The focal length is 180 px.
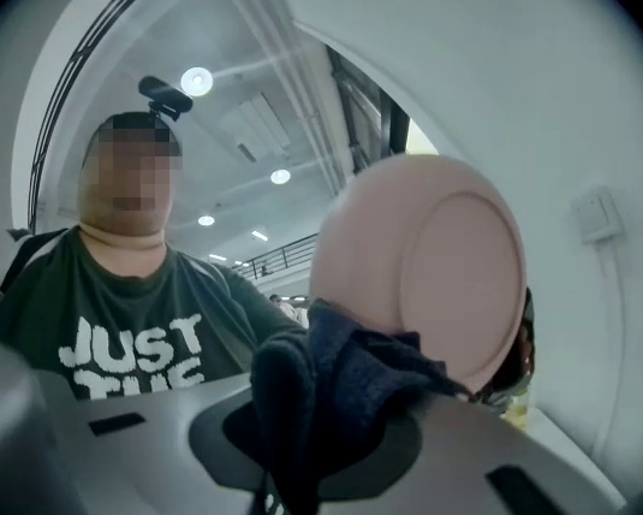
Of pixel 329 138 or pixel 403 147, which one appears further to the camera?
pixel 329 138

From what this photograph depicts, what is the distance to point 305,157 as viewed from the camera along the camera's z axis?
4.436 metres

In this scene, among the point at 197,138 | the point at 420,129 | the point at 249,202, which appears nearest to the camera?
the point at 420,129

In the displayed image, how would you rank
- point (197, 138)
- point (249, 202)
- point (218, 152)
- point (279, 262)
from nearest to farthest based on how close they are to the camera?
point (197, 138) → point (218, 152) → point (249, 202) → point (279, 262)

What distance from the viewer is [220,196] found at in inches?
185.77

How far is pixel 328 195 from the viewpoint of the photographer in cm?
589.3

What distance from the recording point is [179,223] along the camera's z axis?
198.76 inches

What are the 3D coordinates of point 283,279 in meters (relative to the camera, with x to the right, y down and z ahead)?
(-1.215, 0.696, 5.593)

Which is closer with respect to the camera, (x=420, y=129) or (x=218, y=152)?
(x=420, y=129)

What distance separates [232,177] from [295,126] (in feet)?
6.705

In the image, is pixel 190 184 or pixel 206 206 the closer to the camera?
pixel 190 184

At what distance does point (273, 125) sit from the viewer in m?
3.462

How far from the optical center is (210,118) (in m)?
2.861

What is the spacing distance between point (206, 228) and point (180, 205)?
1139 millimetres

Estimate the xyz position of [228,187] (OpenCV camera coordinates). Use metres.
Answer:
(-2.525, -1.989, 4.545)

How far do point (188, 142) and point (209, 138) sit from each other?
49.3 cm

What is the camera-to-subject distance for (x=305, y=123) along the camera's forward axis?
342.7cm

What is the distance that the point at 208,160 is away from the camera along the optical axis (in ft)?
12.038

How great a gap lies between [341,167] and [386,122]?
345.2 cm

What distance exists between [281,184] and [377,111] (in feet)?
12.642

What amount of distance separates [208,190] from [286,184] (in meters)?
2.217

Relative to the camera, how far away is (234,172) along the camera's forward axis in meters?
4.217

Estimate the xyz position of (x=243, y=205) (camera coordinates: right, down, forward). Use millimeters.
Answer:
(-2352, -1624, 5171)
